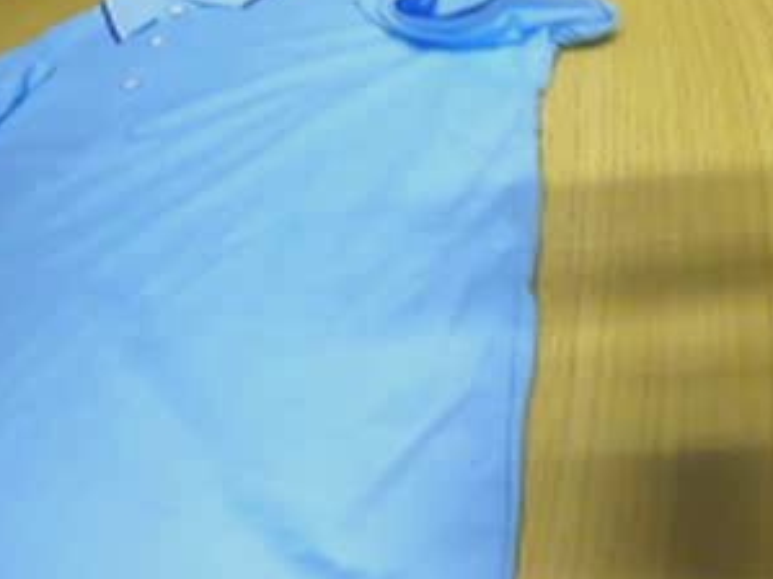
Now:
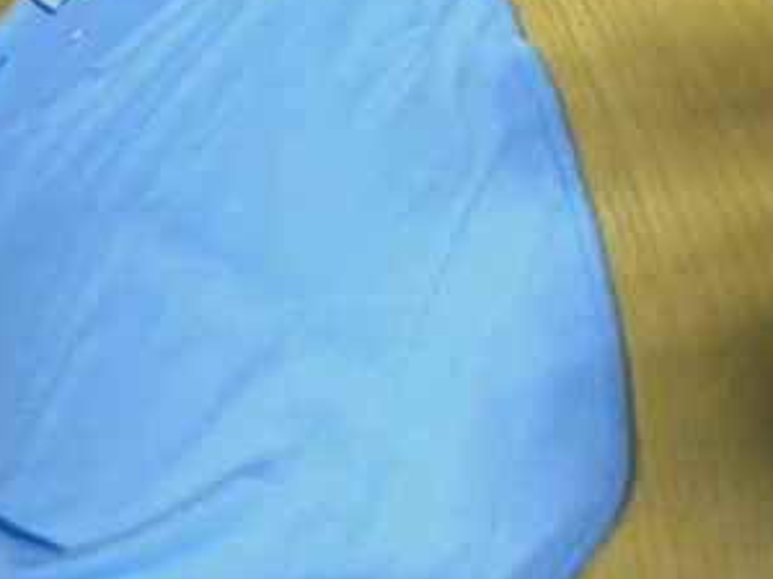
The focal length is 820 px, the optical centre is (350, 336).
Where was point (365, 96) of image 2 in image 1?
[375, 281]
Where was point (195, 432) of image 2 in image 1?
[91, 561]
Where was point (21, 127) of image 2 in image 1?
[40, 162]
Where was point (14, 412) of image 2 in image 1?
out of view
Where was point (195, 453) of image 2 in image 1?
out of view
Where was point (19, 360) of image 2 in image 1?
out of view
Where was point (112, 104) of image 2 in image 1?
[133, 175]
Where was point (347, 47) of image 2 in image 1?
[378, 217]
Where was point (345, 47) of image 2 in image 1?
[375, 216]
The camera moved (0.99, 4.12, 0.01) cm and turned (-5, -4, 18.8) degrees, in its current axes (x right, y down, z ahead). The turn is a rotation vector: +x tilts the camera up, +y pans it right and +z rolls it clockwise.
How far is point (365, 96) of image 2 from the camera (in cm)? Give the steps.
In image 1: (375, 281)
Lens distortion: too large to triangulate
Estimated depth ~ 25.3 cm
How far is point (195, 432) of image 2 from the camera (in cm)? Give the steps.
In image 1: (91, 561)
Lens distortion: too large to triangulate
Estimated depth ~ 23.4 cm
